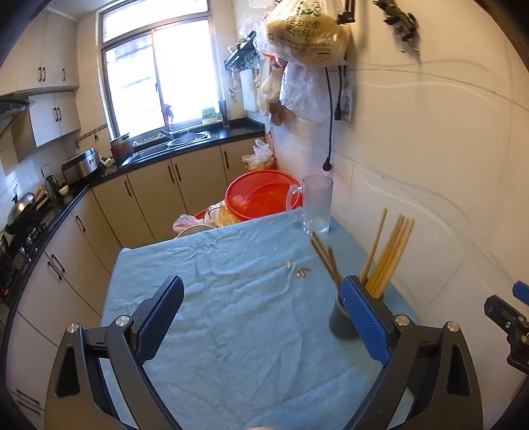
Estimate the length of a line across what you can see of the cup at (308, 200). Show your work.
True size ≈ 15.8 cm
Opposite edges: (306, 232), (311, 175)
Size in pixels = √((311 − 306)² + (232 − 175)²) = 57 px
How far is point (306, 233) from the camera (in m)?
0.564
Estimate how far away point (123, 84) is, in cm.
128.5
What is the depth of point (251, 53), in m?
1.017
